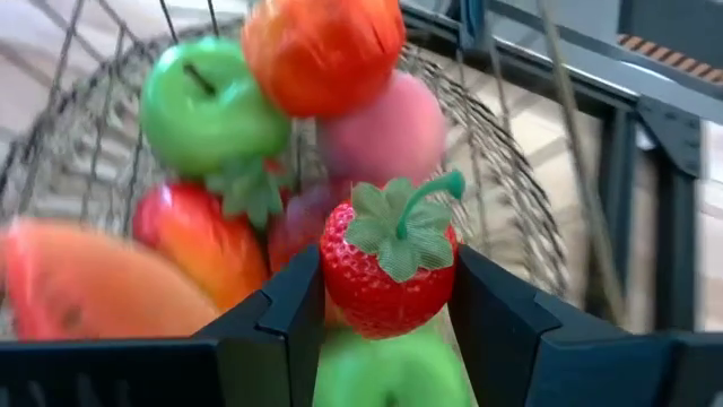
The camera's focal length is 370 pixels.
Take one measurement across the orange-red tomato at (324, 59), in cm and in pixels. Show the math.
Physical size ~ 7.0 cm
Edges: (245, 59), (397, 59)
Size in pixels = 397 - 245 = 152 px
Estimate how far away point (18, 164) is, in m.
0.23
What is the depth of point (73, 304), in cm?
11.5
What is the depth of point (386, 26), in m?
0.15
